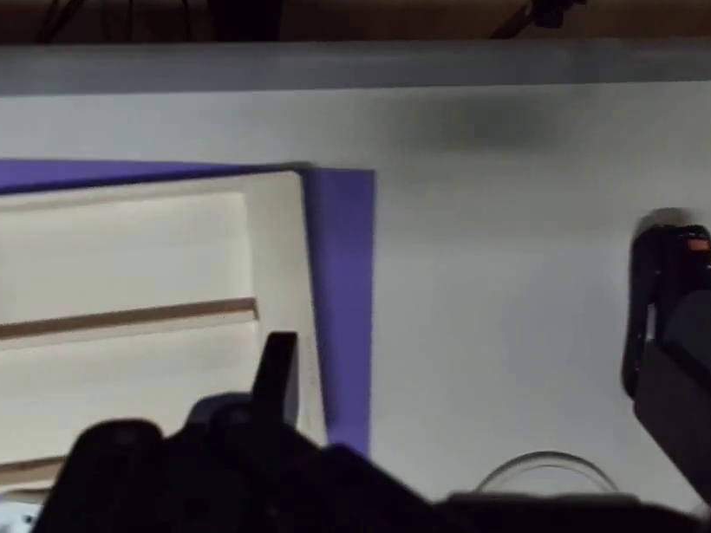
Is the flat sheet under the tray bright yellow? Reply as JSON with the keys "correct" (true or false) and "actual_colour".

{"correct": false, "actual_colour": "purple"}

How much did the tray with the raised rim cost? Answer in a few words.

Can't tell from the photo.

what is distance of the purple sheet near (349, 302) to the camera
[millimeters] Number only.

450

200 mm — is the spot at pixel (99, 185) closer than that to the camera? Reply YES or NO.

NO

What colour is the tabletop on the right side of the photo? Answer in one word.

White

